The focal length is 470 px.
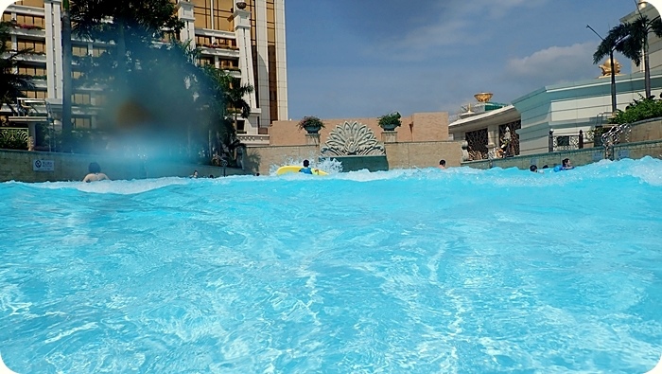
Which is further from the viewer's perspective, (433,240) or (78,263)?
(433,240)

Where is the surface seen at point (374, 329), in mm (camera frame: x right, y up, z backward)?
(311, -1034, -3395)

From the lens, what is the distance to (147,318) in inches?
142

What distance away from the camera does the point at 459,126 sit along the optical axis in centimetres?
3494

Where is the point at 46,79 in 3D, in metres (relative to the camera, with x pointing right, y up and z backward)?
(-21.55, 8.18, -35.56)

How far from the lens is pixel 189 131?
1049 inches

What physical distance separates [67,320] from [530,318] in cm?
349

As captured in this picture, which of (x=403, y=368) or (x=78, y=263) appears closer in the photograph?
(x=403, y=368)

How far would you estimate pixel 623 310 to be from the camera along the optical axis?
3.59m

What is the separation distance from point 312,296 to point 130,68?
2258cm

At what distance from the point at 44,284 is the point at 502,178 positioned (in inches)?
446

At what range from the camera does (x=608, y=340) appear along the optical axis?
3.17 m

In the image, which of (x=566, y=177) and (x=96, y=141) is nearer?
(x=566, y=177)

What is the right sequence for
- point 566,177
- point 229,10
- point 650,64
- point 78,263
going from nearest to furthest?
1. point 78,263
2. point 566,177
3. point 650,64
4. point 229,10

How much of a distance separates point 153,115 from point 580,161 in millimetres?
19143

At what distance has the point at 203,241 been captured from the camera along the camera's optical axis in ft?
19.2

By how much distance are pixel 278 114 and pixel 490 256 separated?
1714 inches

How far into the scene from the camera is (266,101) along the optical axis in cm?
4581

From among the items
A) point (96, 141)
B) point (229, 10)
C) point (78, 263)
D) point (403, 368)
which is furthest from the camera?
point (229, 10)

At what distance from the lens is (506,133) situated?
1225 inches

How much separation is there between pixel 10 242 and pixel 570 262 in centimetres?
632

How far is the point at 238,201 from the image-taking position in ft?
30.0

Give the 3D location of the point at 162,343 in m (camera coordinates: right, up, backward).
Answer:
(-1.18, -1.09, -3.27)
